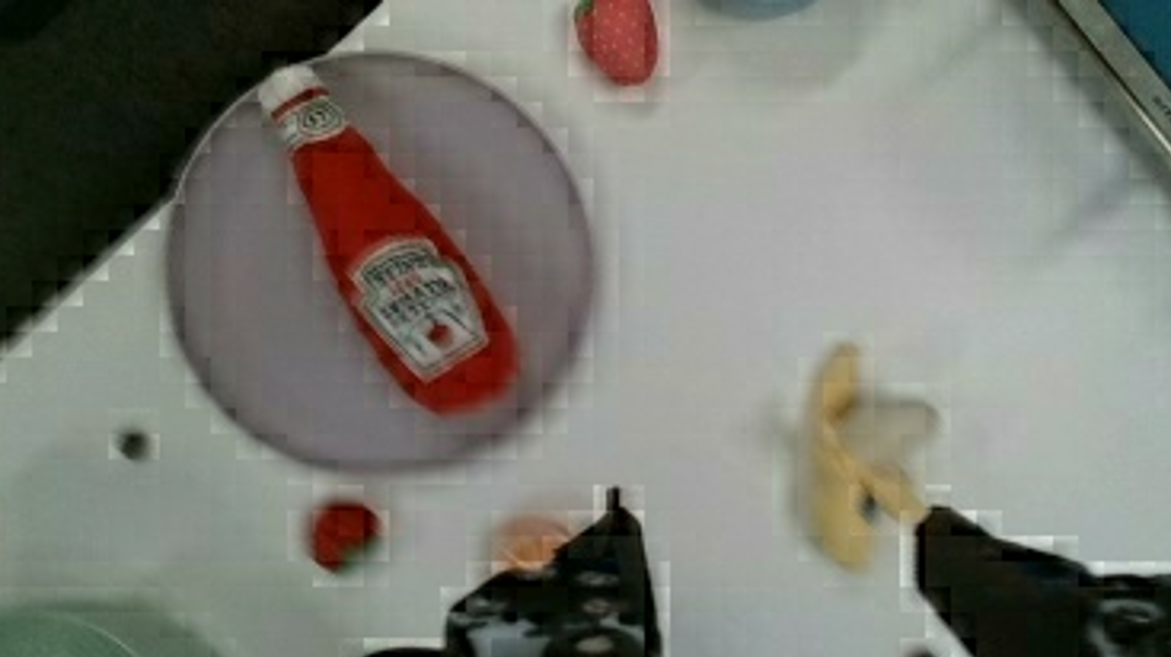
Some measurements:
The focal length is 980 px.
the ketchup bottle near x=432, y=326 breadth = 64 millimetres.
est. length of the ketchup bottle near x=432, y=326 = 226 millimetres.
estimated depth of the ketchup bottle near x=432, y=326 = 554 millimetres.
